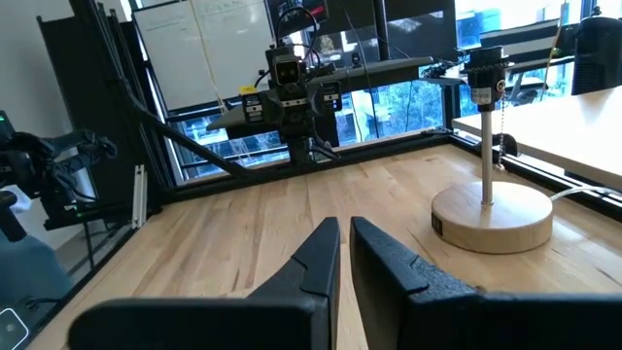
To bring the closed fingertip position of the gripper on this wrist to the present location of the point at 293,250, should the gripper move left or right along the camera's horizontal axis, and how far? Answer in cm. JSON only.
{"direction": "left", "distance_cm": 4.5}

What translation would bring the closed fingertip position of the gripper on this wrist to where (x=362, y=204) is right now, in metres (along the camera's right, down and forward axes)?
(0.069, 0.032, 0.444)

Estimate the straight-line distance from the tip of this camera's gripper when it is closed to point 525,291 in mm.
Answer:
291

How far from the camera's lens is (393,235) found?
1.447 feet

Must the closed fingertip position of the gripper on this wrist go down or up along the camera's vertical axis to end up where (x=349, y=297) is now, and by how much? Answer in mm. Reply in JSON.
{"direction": "down", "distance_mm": 114}

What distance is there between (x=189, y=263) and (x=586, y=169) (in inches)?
27.29

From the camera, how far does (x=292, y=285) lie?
0.061m

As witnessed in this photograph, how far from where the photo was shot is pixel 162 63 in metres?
3.000

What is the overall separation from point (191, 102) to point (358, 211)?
9.950ft

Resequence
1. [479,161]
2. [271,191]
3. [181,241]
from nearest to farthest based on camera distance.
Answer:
1. [181,241]
2. [479,161]
3. [271,191]

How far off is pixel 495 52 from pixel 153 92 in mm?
3320

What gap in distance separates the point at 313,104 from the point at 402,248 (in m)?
0.505

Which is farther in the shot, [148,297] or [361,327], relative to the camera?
[148,297]

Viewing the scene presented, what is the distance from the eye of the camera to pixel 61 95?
2.815m

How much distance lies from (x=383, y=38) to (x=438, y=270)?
1558 millimetres

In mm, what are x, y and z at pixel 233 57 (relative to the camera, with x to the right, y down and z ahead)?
(-777, -1106, 2941)

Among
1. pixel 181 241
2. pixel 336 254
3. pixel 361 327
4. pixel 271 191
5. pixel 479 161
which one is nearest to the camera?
pixel 336 254

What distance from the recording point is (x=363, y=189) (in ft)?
2.022

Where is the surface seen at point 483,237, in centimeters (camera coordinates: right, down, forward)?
(19.2, 7.1, 36.0)

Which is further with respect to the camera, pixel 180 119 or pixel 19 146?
pixel 180 119

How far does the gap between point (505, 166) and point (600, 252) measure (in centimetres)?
25.9

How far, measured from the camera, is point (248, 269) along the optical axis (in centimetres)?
43.5

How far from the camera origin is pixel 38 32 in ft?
8.754

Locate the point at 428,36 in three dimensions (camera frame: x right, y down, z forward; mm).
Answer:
(1164, -1458, 3273)

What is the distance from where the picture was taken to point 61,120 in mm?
2778

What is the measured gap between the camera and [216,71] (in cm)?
299.5
